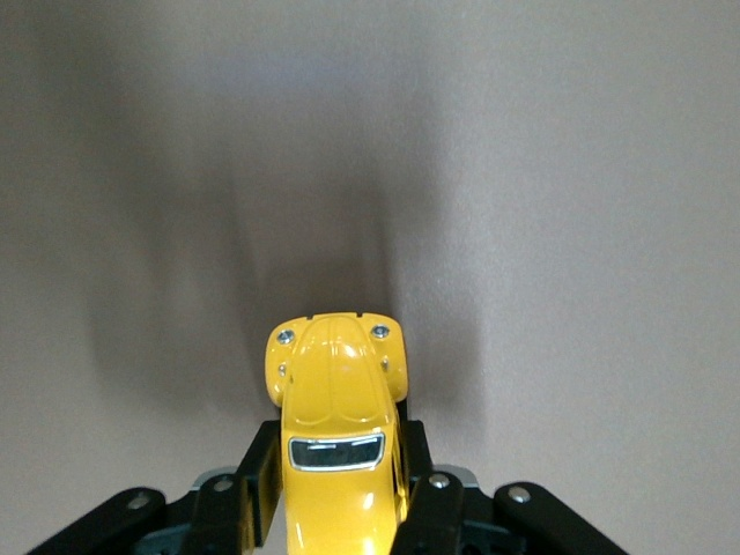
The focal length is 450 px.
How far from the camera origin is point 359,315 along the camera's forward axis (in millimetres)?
161

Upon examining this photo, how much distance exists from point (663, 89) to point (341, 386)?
0.481 ft

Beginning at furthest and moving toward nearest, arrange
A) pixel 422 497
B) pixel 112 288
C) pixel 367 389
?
pixel 112 288
pixel 367 389
pixel 422 497

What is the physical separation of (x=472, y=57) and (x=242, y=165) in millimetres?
86

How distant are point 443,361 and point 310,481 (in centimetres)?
6.4

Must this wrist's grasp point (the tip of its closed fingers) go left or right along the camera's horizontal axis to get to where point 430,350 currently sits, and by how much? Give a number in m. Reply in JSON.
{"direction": "right", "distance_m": 0.032}

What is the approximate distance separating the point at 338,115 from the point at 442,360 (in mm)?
94

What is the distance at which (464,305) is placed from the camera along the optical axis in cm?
16.2

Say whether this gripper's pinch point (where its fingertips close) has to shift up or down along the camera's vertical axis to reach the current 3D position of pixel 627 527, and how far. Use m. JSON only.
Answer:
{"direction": "down", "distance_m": 0.039}

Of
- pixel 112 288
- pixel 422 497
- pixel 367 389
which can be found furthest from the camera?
pixel 112 288

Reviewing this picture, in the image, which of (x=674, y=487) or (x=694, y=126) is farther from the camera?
(x=674, y=487)

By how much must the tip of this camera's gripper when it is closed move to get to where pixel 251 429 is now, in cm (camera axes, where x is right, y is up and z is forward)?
(-3.5, 0.3, 0.4)

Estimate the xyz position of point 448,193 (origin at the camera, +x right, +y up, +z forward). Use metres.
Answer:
(0.026, 0.030, 0.155)

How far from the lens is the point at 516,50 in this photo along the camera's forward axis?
149mm

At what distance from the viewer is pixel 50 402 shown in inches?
6.46

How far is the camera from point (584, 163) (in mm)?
155

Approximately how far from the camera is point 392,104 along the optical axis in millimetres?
150

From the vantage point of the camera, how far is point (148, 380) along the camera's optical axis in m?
0.16

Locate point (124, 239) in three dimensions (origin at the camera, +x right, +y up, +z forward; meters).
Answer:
(-0.087, 0.014, 0.156)

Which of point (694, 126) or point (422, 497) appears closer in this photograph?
point (422, 497)

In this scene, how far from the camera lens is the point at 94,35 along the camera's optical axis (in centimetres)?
14.5

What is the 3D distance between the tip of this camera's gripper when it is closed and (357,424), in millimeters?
38

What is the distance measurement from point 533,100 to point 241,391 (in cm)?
14.6

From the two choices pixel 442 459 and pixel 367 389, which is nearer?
pixel 367 389

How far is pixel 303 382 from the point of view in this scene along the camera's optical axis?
0.449 feet

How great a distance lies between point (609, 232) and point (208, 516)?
0.498ft

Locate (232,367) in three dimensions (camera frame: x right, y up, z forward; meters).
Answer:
(-0.051, -0.032, 0.163)
